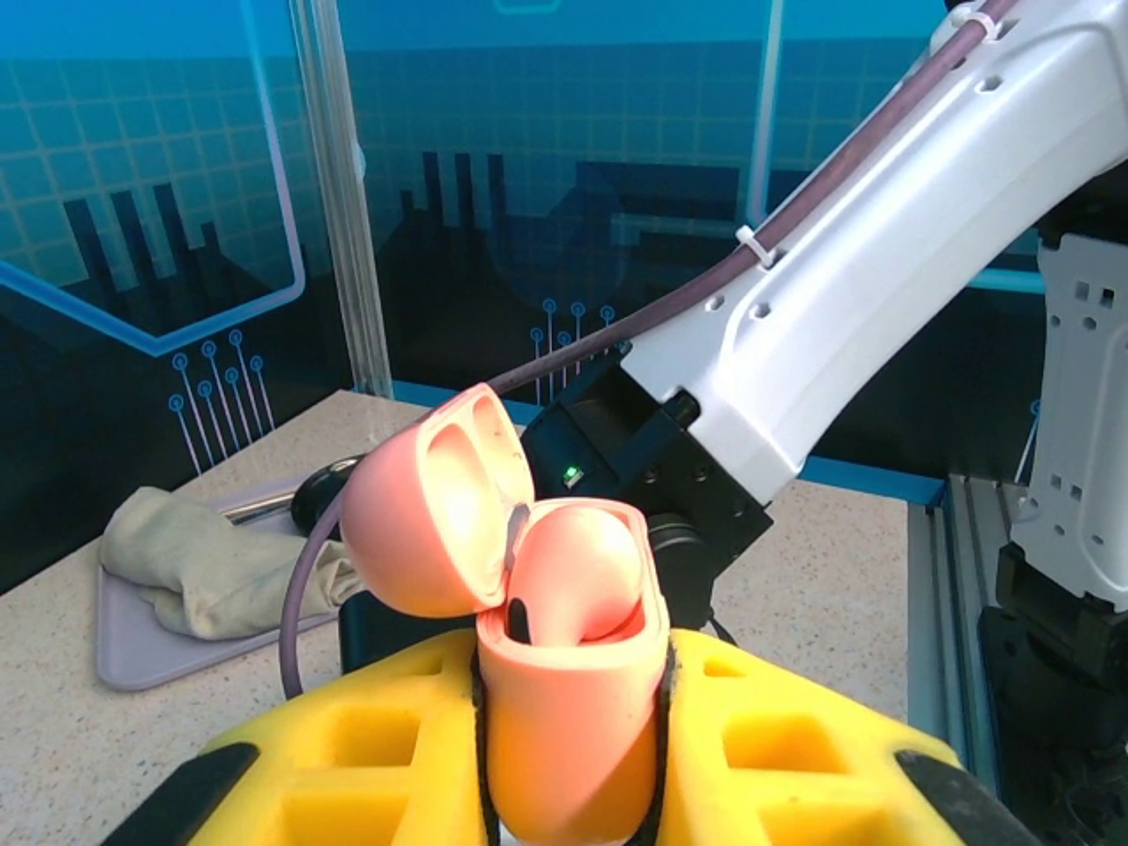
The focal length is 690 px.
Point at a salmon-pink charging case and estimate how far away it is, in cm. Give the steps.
Location: (568, 723)
Endpoints: (426, 420), (649, 798)
Size in pixels = √((649 - 426)² + (798 - 420)²) = 439 px
True size ≈ 4.7 cm
Distance = focal length × true size / size in pixels = 690 × 4.7 / 439 = 7.4 cm
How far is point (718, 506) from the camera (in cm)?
21.5
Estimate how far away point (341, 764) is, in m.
0.068
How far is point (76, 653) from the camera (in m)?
0.517
